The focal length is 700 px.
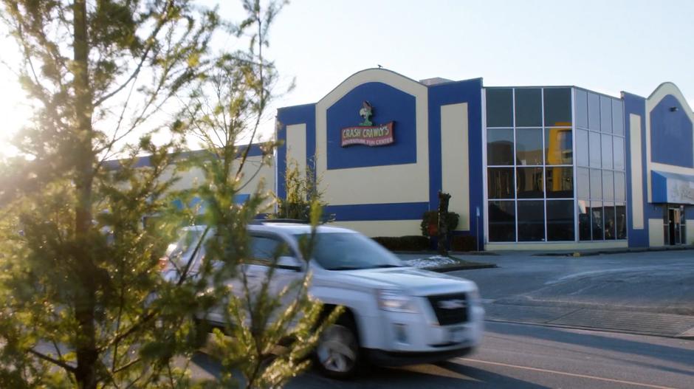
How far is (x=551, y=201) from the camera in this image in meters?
35.5

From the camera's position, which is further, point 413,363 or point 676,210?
point 676,210

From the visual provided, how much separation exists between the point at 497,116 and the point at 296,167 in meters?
13.8

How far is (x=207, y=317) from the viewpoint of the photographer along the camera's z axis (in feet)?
9.40

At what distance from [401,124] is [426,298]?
31264mm

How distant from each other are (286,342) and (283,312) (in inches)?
23.5

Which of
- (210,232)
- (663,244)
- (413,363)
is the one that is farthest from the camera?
(663,244)

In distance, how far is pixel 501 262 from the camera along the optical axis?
2722 cm

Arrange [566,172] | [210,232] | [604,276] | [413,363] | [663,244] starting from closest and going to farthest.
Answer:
[210,232]
[413,363]
[604,276]
[566,172]
[663,244]

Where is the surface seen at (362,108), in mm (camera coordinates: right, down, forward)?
(856, -4845, 39344)

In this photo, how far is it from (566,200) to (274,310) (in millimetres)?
34753

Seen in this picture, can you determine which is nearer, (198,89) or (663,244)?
(198,89)

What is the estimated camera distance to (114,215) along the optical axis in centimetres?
276

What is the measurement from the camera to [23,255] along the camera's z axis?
2.69 metres

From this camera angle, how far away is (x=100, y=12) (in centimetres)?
294

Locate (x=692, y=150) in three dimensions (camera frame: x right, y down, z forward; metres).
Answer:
(23.11, -2.96, 46.47)

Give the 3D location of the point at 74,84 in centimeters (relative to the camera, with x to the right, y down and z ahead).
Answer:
(-112, -45, 287)

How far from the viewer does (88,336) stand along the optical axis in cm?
289

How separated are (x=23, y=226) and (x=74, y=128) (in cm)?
44

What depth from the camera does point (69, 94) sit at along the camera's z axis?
2.85 m

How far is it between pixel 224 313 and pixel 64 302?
0.64m

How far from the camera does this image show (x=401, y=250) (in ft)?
116
